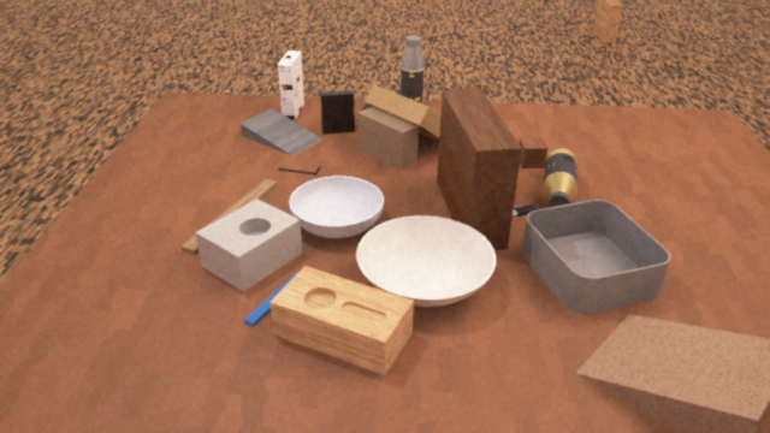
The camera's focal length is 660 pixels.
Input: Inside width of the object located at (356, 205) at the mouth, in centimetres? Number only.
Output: 13.3
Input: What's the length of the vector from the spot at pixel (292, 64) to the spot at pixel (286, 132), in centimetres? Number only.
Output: 13.4
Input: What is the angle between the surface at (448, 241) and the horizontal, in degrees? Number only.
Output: 46
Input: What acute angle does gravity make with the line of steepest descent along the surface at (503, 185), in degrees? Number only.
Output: 0
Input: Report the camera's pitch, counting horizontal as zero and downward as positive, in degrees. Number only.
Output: 33
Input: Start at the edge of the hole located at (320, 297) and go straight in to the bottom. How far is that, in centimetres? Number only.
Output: 0.9
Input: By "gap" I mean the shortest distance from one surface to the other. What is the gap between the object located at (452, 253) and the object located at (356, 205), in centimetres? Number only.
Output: 2.5
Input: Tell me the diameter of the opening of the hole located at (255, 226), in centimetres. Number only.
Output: 4.3
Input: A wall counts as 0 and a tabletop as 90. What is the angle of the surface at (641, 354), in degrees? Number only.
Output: 70
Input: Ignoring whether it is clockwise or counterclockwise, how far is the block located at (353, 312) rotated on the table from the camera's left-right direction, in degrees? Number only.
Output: 26
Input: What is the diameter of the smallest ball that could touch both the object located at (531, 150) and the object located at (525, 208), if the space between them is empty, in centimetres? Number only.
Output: 12.6
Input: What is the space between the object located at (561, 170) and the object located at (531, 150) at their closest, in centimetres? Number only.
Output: 2.0
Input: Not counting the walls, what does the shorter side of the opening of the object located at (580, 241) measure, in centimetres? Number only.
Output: 13.6
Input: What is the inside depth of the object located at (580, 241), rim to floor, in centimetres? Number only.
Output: 5.5
